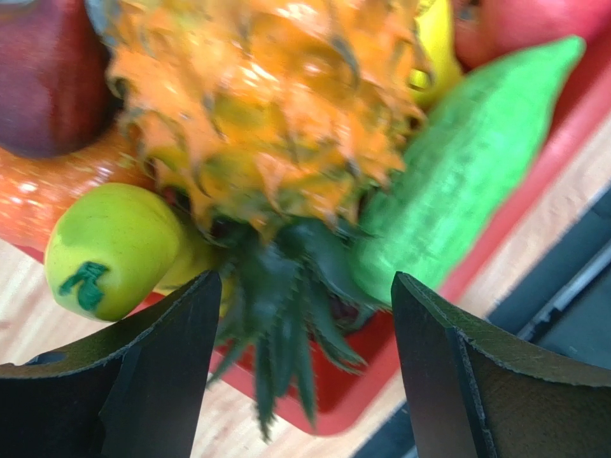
depth from camera for the green cucumber at (x=470, y=162)
Answer:
0.16 m.
Tell me the distance from the camera to the orange pineapple at (x=269, y=105).
Answer:
0.10 m.
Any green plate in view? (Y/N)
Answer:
N.
the depth at the spot at pixel (x=348, y=79)?
Answer:
0.10 m.
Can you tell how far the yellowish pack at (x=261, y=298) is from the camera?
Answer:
No yellowish pack visible.
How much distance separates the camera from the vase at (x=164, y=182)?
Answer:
Not found.
yellow-green fruit visible? (Y/N)
Answer:
Y.
